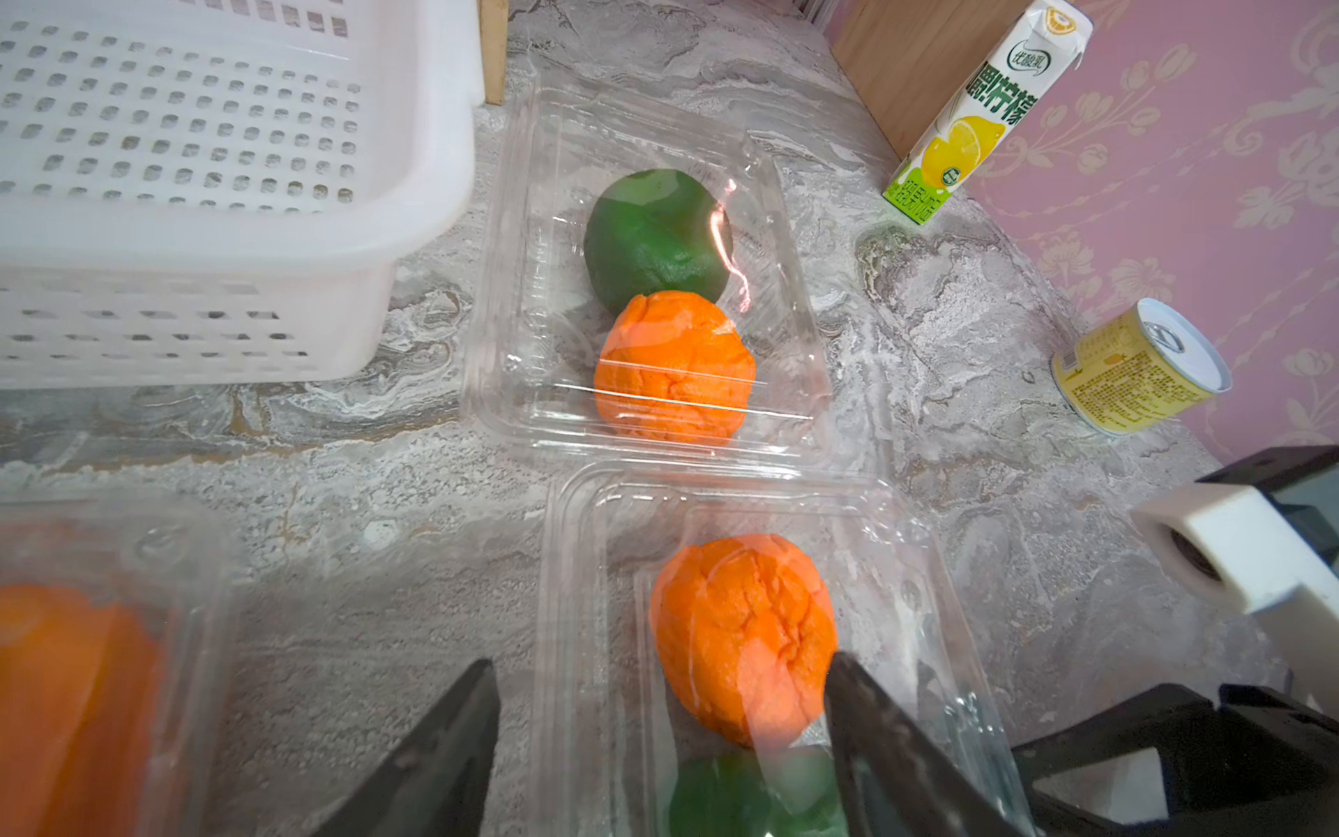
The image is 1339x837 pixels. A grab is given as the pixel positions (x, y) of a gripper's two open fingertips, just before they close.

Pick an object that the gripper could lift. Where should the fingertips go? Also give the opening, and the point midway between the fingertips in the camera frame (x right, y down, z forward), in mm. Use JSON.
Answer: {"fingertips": [[598, 326], [748, 437]], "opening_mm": 82, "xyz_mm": [4, -12, 211]}

